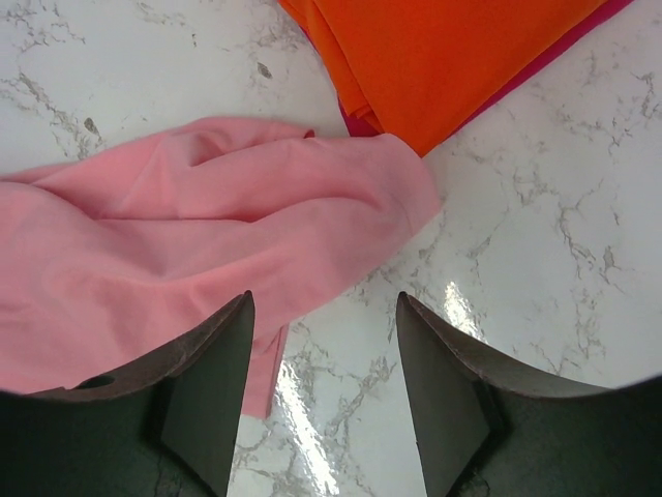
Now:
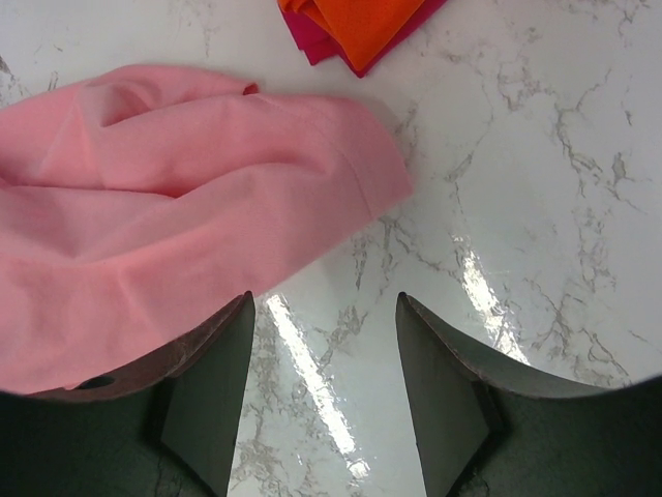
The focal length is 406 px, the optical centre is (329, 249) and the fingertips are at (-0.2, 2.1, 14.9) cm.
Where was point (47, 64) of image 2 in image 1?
[131, 129]
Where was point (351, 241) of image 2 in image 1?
[385, 301]
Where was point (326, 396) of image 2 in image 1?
[355, 434]
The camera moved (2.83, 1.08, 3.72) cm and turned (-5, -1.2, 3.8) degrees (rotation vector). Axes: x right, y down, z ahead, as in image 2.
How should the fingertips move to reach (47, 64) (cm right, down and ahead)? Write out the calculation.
In image 1: (131, 129)
Lens distortion: small
Without the rotation = (131, 129) rotated by (5, 1.2, -3.8) degrees = (127, 104)
Parallax in x = 127 - 47 = 80 px
Pixels from centre = 127 - 329 = -202 px
Depth = (focal length × move right - pixels from centre × move ahead) / parallax = (406 × 2.83 - (-202) × 3.72) / 80 = (1148.98 - (-751.44)) / 80 = 1900.42 / 80 = 23.8 cm
Right of the camera ≈ -16.8 cm
Down from the camera ≈ -11.0 cm
Offset = (right, down, depth) - fingertips = (-16.8, -11.0, 23.8) - (-0.2, 2.1, 14.9) = (-16.6, -13.1, 8.9) cm
Between the fingers? no
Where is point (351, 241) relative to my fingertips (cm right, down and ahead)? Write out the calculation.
In image 1: (385, 301)
Lens distortion: small
Without the rotation = (385, 301) rotated by (5, 1.2, -3.8) degrees = (395, 261)
Parallax in x = 395 - 351 = 44 px
Pixels from centre = 395 - 329 = 66 px
Depth = (focal length × move right - pixels from centre × move ahead) / parallax = (406 × 2.83 - 66 × 3.72) / 44 = (1148.98 - 245.52) / 44 = 903.46 / 44 = 20.5 cm
Right of the camera = (x - centre x) × depth / focal length = (351 - 329) × 20.5 / 406 = 1.1 cm
Down from the camera = (y - centre y) × depth / focal length = (241 - 249) × 20.5 / 406 = -0.4 cm
Offset = (right, down, depth) - fingertips = (1.1, -0.4, 20.5) - (-0.2, 2.1, 14.9) = (1.3, -2.5, 5.6) cm
Between the fingers? no
